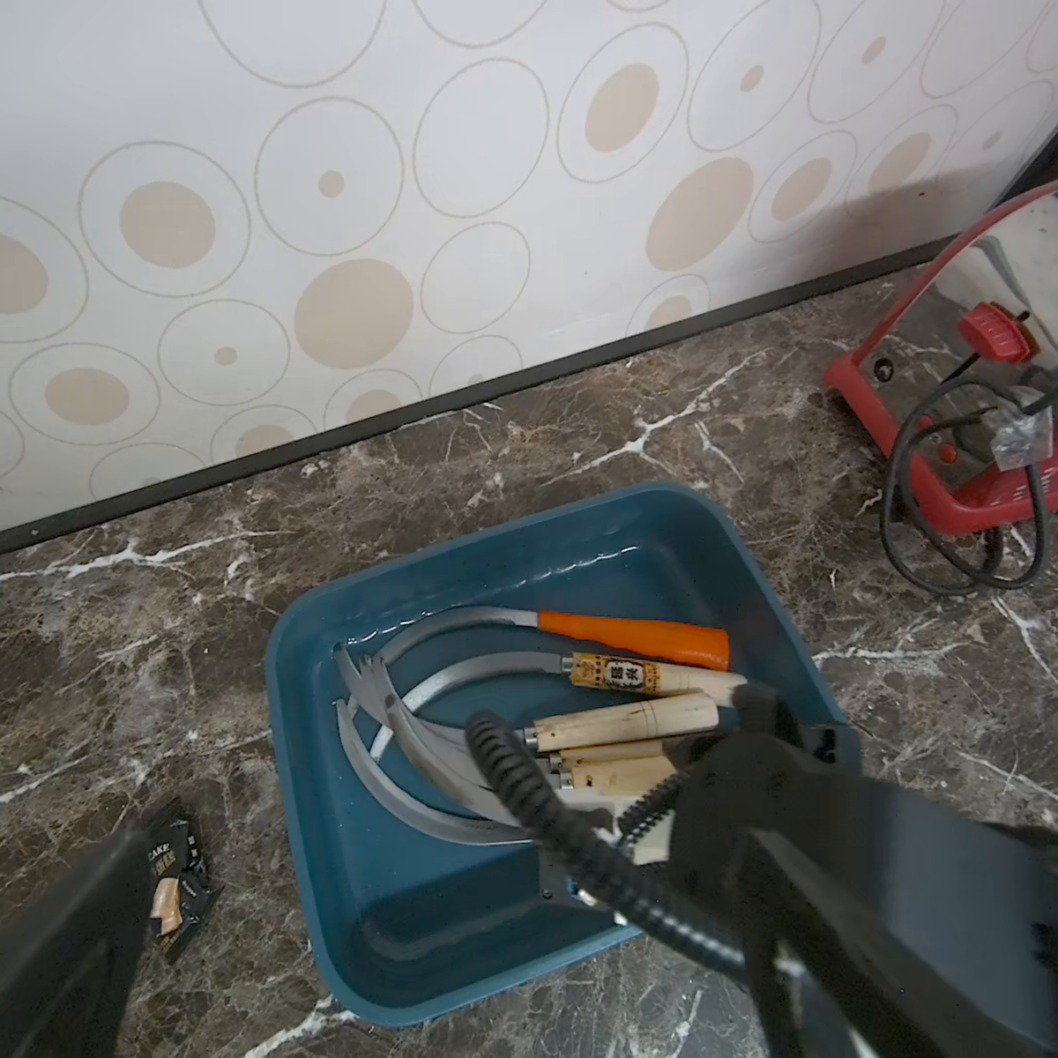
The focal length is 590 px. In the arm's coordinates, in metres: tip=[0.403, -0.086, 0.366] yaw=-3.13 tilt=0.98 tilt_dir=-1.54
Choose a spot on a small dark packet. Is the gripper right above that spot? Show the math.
Small dark packet: pixel (182, 897)
Spot straight below the gripper: (457, 876)
Gap right in the image ≈ -0.177 m
Gap up in the image ≈ -0.012 m
Image right, in the arm's axes = (cos(yaw), sin(yaw)) = (cos(-3.13), sin(-3.13)) = (-1.000, -0.012)
Image up, in the arm's axes = (-sin(yaw), cos(yaw)) = (0.012, -1.000)
Move = gap right × image right + gap up × image up = -0.177 × (-1.000, -0.012) + (-0.012) × (0.012, -1.000) = (0.177, 0.014) m
Goal = tip + move = (0.403, -0.086) + (0.177, 0.014) = (0.580, -0.072) m
Length of the move = √(0.177² + 0.014²) = 0.178 m
Lined up (within 0.02 m)? 0.178 ≥ 0.02, so no
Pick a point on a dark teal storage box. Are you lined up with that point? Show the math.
Dark teal storage box: pixel (435, 927)
Spot straight below the gripper: (457, 876)
Gap right in the image ≈ -0.013 m
Gap up in the image ≈ -0.028 m
Image right, in the arm's axes = (cos(yaw), sin(yaw)) = (cos(-3.13), sin(-3.13)) = (-1.000, -0.012)
Image up, in the arm's axes = (-sin(yaw), cos(yaw)) = (0.012, -1.000)
Move = gap right × image right + gap up × image up = -0.013 × (-1.000, -0.012) + (-0.028) × (0.012, -1.000) = (0.013, 0.028) m
Goal = tip + move = (0.403, -0.086) + (0.013, 0.028) = (0.416, -0.058) m
Length of the move = √(0.013² + 0.028²) = 0.031 m
Lined up (within 0.02 m)? 0.031 ≥ 0.02, so no
